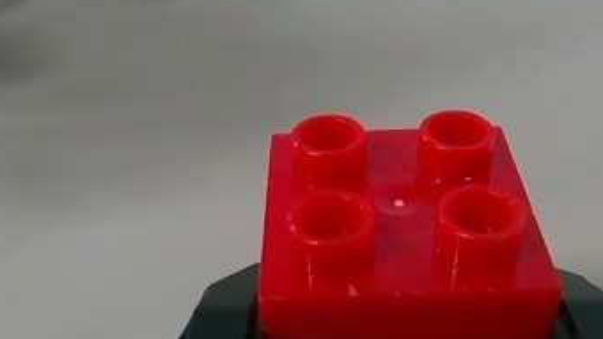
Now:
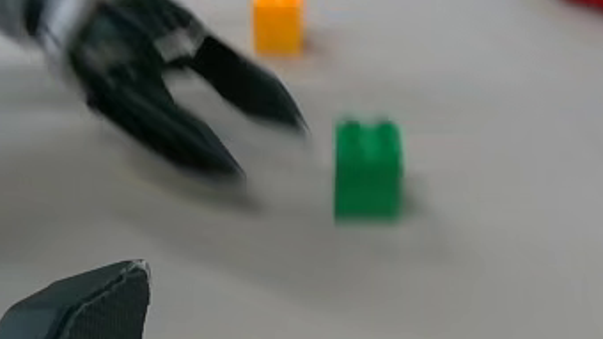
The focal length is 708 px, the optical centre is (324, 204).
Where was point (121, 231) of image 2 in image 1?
out of view
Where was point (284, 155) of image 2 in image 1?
out of view
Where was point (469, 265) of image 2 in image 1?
out of view
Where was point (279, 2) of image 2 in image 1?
out of view
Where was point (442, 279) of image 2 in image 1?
out of view
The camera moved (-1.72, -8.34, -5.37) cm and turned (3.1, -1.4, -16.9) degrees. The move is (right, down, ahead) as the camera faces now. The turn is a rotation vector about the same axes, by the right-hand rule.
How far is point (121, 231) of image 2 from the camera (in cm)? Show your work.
In image 1: out of view, so can't triangulate
Estimated depth ≈ 31.9 cm
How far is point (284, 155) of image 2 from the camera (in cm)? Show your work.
In image 1: out of view, so can't triangulate
Estimated depth ≈ 36.7 cm
